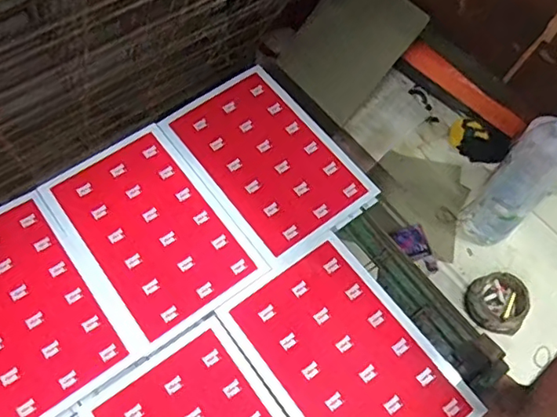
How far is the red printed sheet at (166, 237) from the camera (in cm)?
83.4
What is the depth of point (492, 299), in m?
0.943
